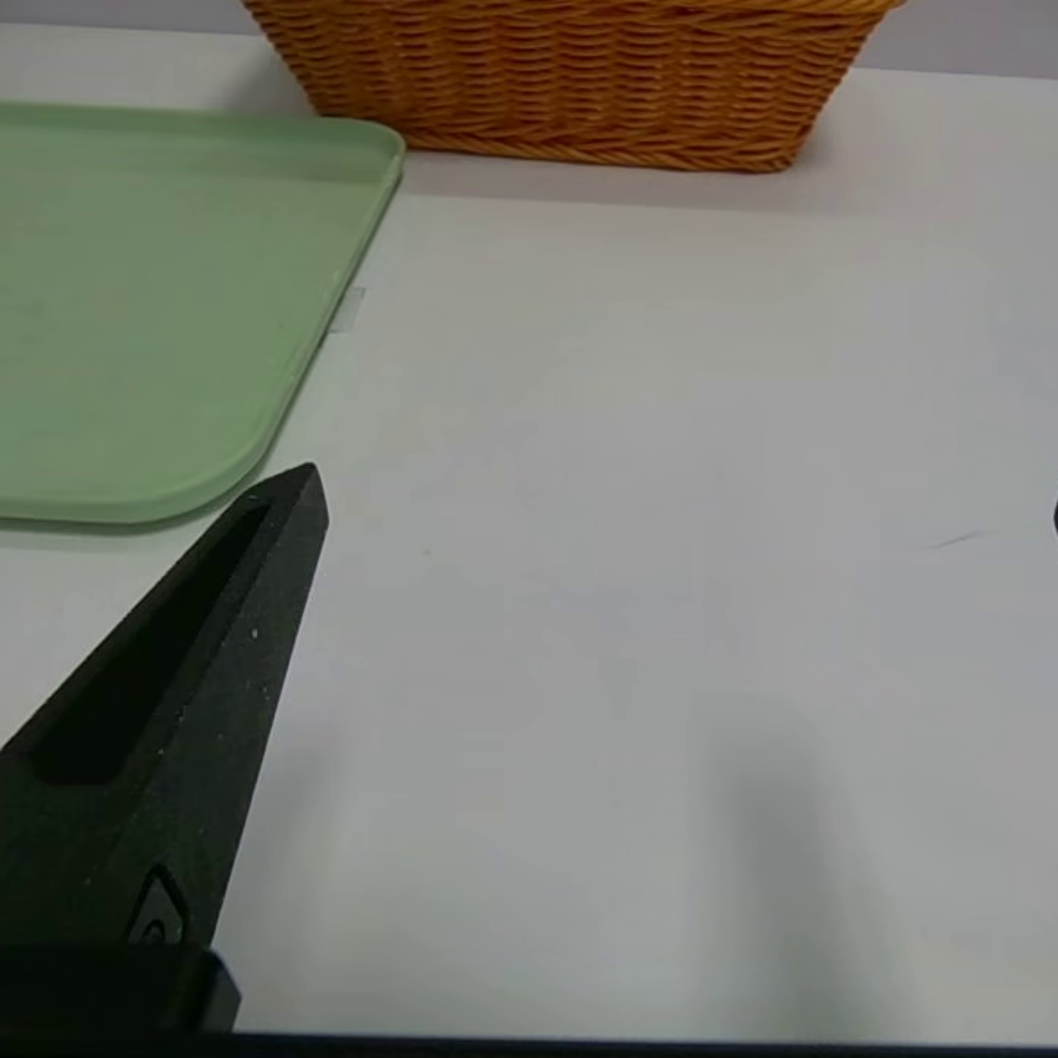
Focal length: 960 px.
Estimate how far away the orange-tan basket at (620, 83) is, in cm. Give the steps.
Actual size: about 23.5 cm
Edges: (303, 85), (836, 85)
Apparent size = 836 - 303 = 533 px
Distance = focal length * actual size / apparent size = 960 * 23.5 / 533 = 42.3 cm
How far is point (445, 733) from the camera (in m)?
0.210
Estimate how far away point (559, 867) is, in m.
0.189
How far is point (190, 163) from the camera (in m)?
0.406
